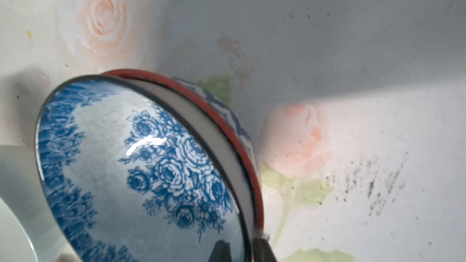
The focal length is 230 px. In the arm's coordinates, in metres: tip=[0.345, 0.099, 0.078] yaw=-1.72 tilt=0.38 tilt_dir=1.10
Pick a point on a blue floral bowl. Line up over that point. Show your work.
Blue floral bowl: at (135, 183)
Spot straight below the gripper: (272, 164)
Offset right in the image ≈ -0.077 m
Offset up in the image ≈ -0.005 m
Image right, in the arm's axes = (cos(yaw), sin(yaw)) = (cos(-1.72), sin(-1.72)) = (-0.149, -0.989)
Image up, in the arm's axes = (-sin(yaw), cos(yaw)) = (0.989, -0.149)
Move = offset right * image right + offset up * image up = -0.077 * (-0.149, -0.989) + (-0.005) * (0.989, -0.149) = (0.007, 0.077) m
Target = tip + move = (0.345, 0.099) + (0.007, 0.077) = (0.352, 0.176) m
Distance to move = sqrt(0.007^2 + 0.077^2) = 0.077 m
Lined up before moving (within 0.02 m)? 0.077 >= 0.02, so no
